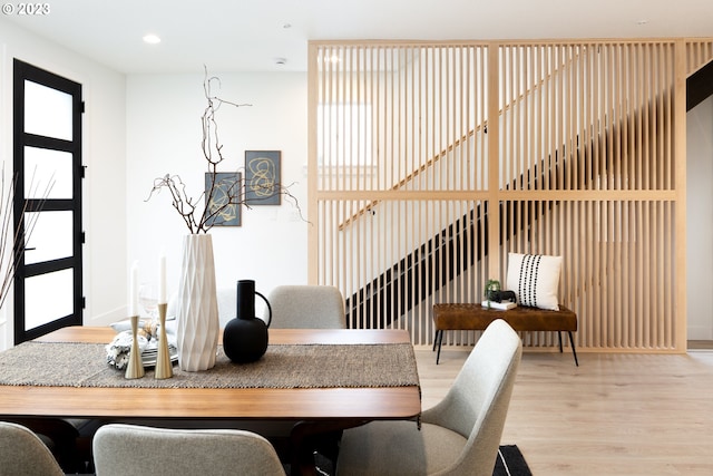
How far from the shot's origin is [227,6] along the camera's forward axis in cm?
409

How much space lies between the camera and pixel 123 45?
5098mm

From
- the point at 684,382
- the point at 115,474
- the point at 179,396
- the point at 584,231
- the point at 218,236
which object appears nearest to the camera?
the point at 115,474

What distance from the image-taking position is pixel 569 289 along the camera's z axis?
16.3 feet

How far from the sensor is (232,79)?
6.18 metres

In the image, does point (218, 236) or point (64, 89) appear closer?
point (64, 89)

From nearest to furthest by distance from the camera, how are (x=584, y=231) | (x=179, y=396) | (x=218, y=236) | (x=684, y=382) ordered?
(x=179, y=396)
(x=684, y=382)
(x=584, y=231)
(x=218, y=236)

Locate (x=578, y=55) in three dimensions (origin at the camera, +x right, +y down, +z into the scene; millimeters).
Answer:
(1950, -1603, 4906)

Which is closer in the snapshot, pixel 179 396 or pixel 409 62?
pixel 179 396

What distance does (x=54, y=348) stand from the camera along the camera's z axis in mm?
2162

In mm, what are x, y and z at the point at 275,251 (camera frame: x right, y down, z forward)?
(-905, 150, 6262)

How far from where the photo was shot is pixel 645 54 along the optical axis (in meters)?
4.91

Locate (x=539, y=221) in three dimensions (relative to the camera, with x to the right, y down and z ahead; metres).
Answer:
(1.63, -0.15, 4.96)

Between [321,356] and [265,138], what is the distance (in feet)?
14.7

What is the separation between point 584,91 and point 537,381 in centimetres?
258

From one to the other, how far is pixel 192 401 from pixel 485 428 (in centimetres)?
84

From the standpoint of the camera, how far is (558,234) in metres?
5.12

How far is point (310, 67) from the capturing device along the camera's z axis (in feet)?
16.0

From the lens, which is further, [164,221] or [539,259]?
[164,221]

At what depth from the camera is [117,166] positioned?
611 centimetres

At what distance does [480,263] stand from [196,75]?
12.2 feet

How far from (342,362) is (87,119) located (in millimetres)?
4703

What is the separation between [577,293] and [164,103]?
15.6 feet
